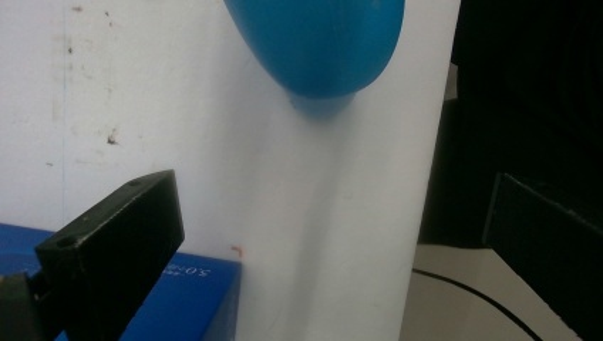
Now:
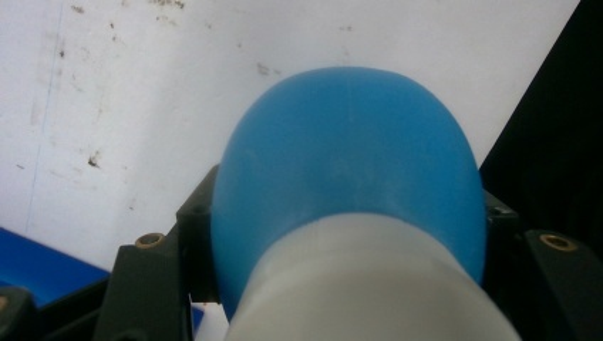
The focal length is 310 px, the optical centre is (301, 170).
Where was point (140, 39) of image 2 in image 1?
[131, 18]
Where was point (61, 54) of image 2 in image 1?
[70, 51]
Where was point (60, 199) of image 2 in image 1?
[88, 185]
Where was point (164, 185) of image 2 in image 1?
[178, 143]
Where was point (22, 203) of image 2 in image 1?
[55, 200]
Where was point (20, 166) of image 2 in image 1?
[49, 164]
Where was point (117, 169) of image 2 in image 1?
[133, 141]
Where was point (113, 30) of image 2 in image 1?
[108, 17]
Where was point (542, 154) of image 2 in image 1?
[519, 50]
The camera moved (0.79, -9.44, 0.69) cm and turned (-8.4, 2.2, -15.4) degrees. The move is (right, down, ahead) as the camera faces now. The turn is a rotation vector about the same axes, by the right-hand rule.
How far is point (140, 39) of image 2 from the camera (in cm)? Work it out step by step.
Same point in image 1: (131, 18)
Lens distortion: small
Without the rotation = (131, 18) rotated by (8.4, -2.2, 15.4) degrees = (156, -95)
Parallax in y = -95 - 39 = -134 px
Pixels from centre = -95 - 170 = -265 px
Depth = (focal length · move down - pixels from centre · move ahead) / parallax = (310 · (-9.44) - (-265) · 0.69) / (-134) = (-2926.4 - (-182.85)) / (-134) = -2743.55 / (-134) = 20.5 cm
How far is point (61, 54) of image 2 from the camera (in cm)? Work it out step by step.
Same point in image 1: (70, 51)
Lens distortion: small
Without the rotation = (70, 51) rotated by (8.4, -2.2, 15.4) degrees = (81, -77)
Parallax in y = -77 - 54 = -131 px
Pixels from centre = -77 - 170 = -247 px
Depth = (focal length · move down - pixels from centre · move ahead) / parallax = (310 · (-9.44) - (-247) · 0.69) / (-131) = (-2926.4 - (-170.43)) / (-131) = -2755.97 / (-131) = 21.0 cm
